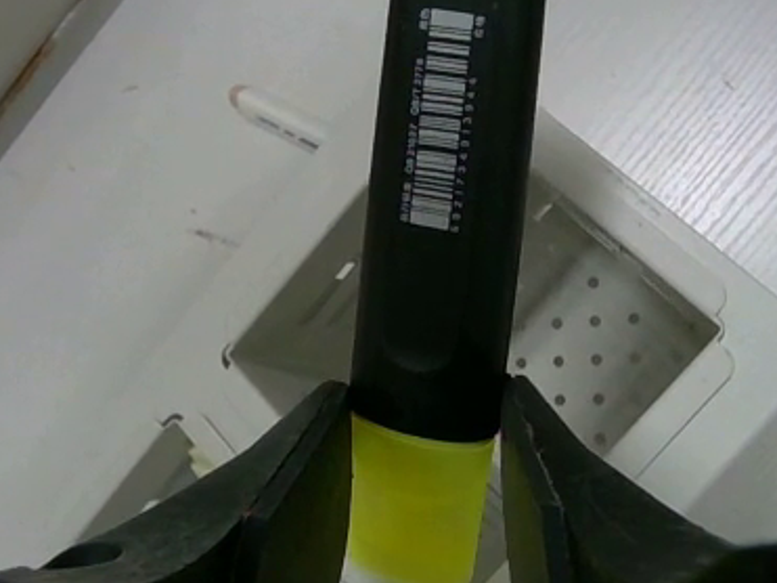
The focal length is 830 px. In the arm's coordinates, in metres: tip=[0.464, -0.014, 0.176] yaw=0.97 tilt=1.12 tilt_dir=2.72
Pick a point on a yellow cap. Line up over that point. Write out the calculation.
Yellow cap: at (417, 495)
Going straight down, the gripper lands at: (427, 398)
Gap right in the picture ≈ 0.000 m
Gap up in the picture ≈ -0.017 m
Picture right, in the arm's axes = (cos(yaw), sin(yaw)) = (cos(0.97), sin(0.97)) = (0.565, 0.825)
Picture up, in the arm's axes = (-sin(yaw), cos(yaw)) = (-0.825, 0.565)
Move = gap right × picture right + gap up × picture up = 0.000 × (0.565, 0.825) + (-0.017) × (-0.825, 0.565) = (0.014, -0.010) m
Target = tip + move = (0.464, -0.014) + (0.014, -0.010) = (0.478, -0.024) m
Length of the move = √(0.014² + (-0.010)²) = 0.017 m
Already lined up (within 0.02 m)? 0.017 < 0.02, so yes
